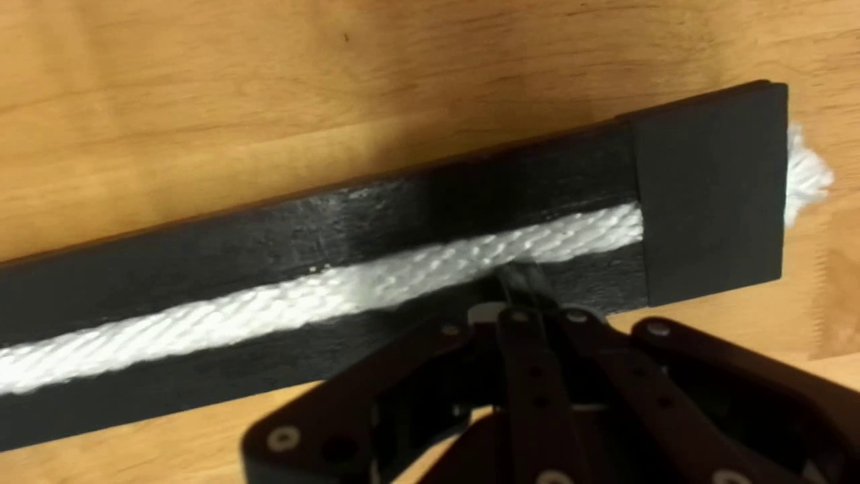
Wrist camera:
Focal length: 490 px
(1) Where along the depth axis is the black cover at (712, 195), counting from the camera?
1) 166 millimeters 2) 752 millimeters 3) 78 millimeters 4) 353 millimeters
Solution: 1)
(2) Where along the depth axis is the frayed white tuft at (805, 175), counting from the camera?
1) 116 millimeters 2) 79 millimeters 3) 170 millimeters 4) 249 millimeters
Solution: 3)
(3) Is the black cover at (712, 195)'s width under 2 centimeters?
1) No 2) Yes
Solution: 1)
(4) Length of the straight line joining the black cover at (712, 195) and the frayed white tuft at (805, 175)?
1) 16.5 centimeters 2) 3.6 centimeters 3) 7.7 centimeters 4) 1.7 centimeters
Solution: 2)
